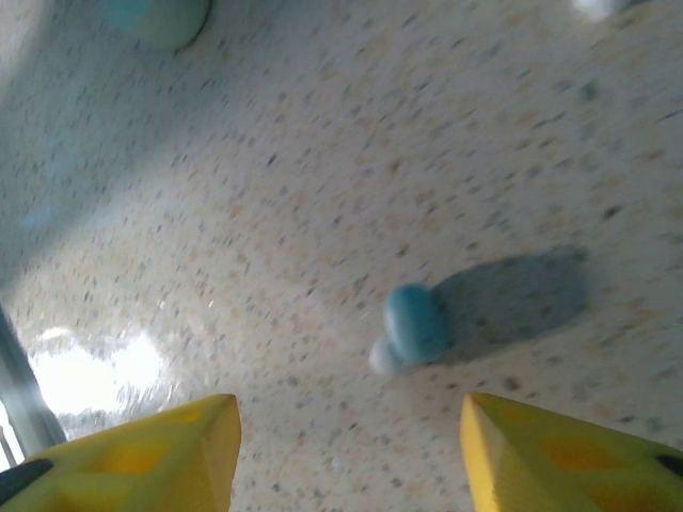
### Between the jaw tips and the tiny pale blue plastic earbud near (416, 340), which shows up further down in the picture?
the jaw tips

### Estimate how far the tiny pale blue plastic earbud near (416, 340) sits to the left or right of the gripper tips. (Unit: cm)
1.8 to the right

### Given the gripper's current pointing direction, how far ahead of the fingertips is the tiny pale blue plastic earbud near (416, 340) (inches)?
0.9

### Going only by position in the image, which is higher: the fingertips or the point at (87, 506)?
the fingertips

